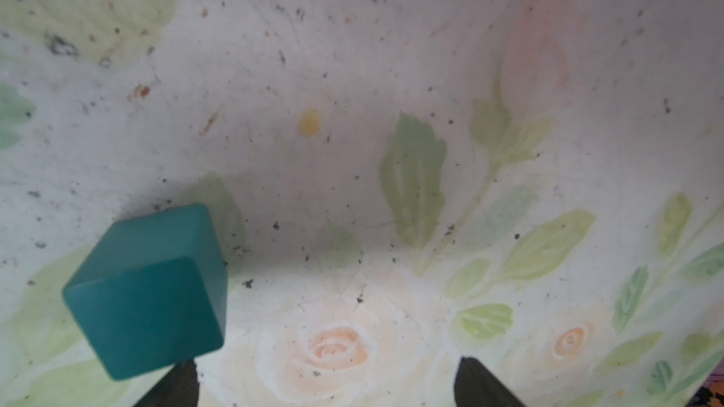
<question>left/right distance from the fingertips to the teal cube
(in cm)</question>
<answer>4.3 cm to the left</answer>
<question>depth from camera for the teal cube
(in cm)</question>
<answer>7.6 cm</answer>
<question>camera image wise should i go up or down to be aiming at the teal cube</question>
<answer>up</answer>
